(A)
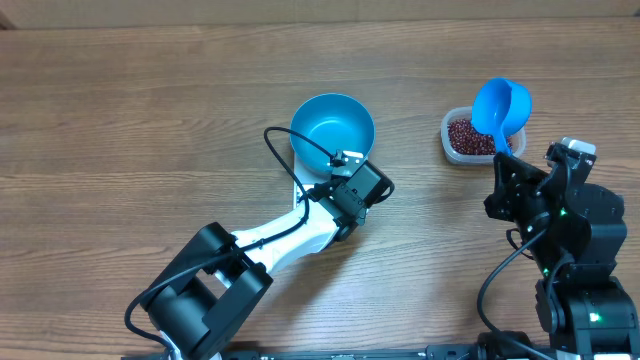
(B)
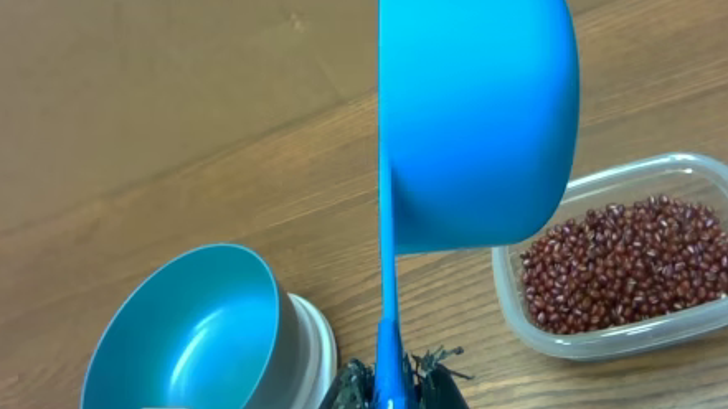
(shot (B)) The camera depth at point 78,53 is 60.9 centimetres.
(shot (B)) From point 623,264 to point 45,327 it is 63.4 centimetres.
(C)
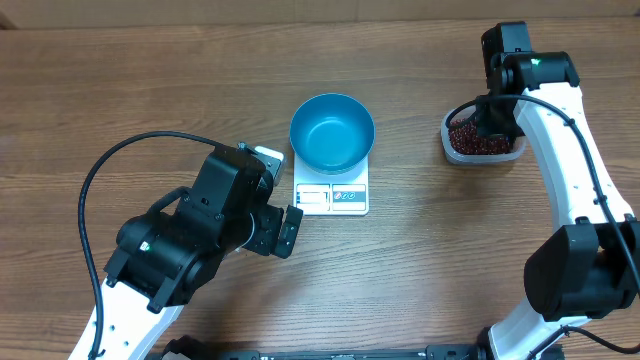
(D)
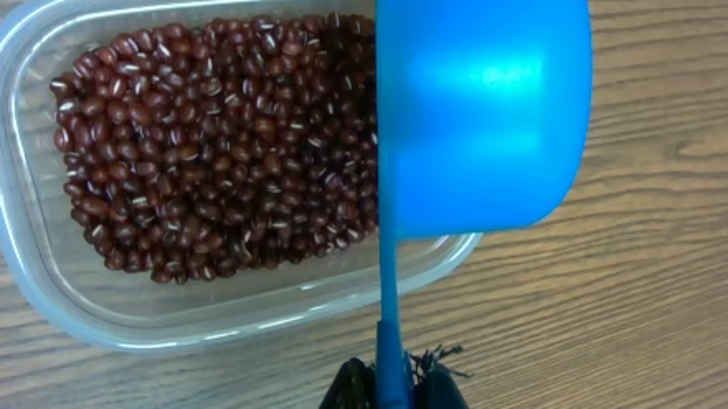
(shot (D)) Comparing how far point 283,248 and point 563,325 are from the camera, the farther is point 563,325.
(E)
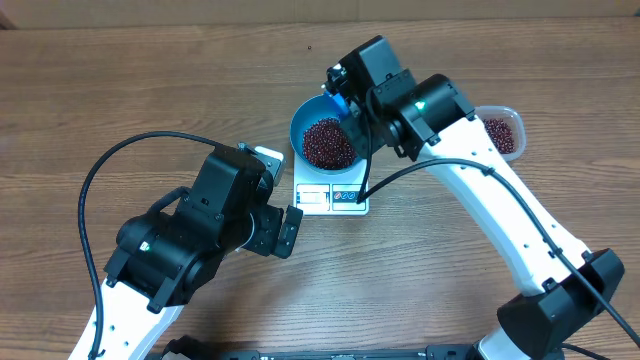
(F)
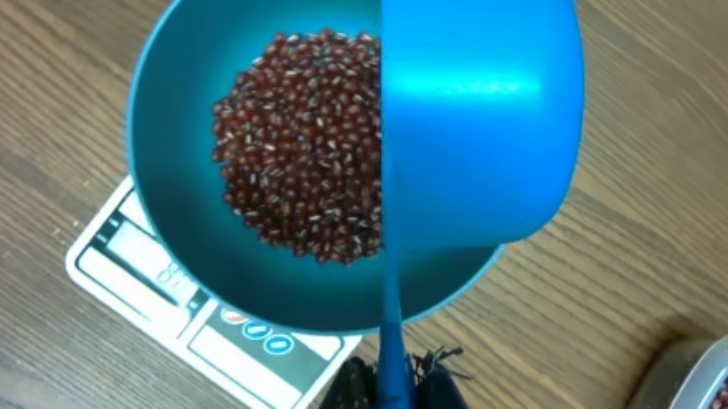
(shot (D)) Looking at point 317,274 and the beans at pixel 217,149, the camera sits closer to the beans at pixel 217,149.
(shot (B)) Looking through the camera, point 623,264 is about 32.8 centimetres away.
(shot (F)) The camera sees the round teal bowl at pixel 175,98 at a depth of 24.1 centimetres.
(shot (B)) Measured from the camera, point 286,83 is 63.8 centimetres away.
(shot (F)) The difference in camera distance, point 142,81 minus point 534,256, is -11.5 centimetres.
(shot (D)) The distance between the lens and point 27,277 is 16.2 centimetres.
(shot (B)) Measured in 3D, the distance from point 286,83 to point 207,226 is 19.0 centimetres.
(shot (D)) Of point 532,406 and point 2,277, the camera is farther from point 532,406.
